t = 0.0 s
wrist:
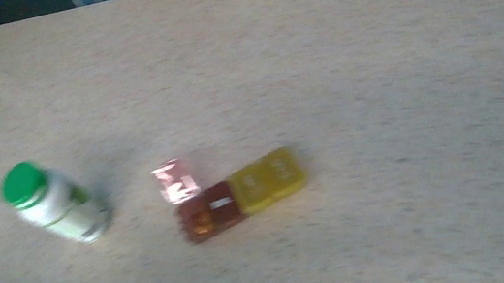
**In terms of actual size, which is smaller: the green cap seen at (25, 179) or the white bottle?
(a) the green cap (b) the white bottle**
(a) the green cap

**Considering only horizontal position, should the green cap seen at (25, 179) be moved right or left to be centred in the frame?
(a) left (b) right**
(b) right

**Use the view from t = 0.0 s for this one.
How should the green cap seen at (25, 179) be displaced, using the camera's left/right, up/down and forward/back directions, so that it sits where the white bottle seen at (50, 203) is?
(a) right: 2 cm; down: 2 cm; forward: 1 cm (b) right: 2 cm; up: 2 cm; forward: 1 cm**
(a) right: 2 cm; down: 2 cm; forward: 1 cm

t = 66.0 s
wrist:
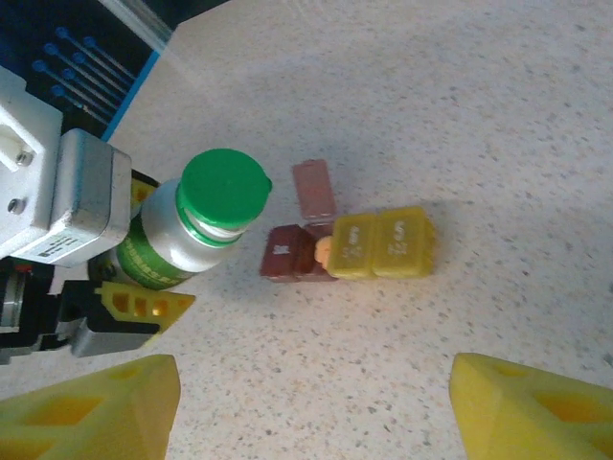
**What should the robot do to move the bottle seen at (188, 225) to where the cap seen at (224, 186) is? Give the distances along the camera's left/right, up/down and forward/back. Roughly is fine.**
right: 2 cm; up: 2 cm; back: 0 cm

